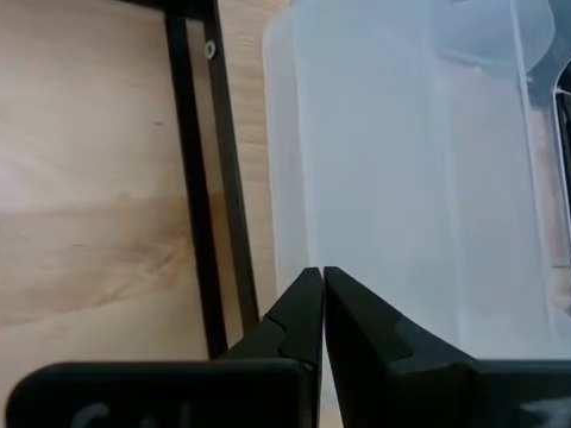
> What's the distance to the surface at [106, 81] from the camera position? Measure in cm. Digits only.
17.2
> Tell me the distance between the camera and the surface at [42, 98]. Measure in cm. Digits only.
15.4
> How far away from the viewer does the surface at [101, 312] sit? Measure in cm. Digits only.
16.0
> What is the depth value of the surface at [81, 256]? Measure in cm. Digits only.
15.8
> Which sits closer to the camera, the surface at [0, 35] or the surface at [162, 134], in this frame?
surface at [0, 35]
